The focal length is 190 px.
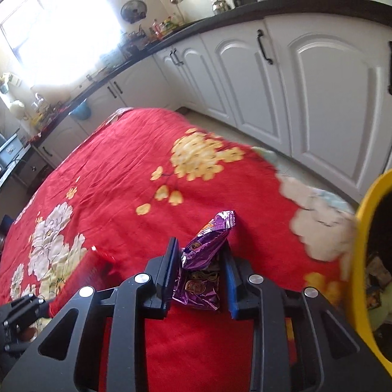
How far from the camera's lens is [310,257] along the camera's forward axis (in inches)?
3.99

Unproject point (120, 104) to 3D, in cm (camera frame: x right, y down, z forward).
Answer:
(-63.8, -76.8, 132.4)

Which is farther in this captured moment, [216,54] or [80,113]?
[80,113]

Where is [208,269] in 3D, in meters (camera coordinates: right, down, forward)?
(0.008, 0.047, 0.111)

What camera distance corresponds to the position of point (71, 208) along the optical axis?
275 mm

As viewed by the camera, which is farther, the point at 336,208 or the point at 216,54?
the point at 216,54

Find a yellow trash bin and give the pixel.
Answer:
(362,271)

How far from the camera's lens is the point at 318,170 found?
61.2 cm

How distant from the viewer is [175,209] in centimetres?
17.7

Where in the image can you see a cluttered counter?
(48,116)

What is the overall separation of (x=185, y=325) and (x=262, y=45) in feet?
2.20

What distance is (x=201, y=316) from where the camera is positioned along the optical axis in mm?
108

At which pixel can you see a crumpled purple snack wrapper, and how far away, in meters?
(205, 265), 0.103 meters

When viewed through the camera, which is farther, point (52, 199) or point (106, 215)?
point (52, 199)

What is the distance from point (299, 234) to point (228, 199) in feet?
0.21

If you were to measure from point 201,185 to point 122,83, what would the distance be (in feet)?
5.02

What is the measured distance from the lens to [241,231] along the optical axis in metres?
0.13

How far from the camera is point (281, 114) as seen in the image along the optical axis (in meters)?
0.60

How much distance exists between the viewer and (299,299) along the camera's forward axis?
65mm

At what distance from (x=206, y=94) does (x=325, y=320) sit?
1218 millimetres
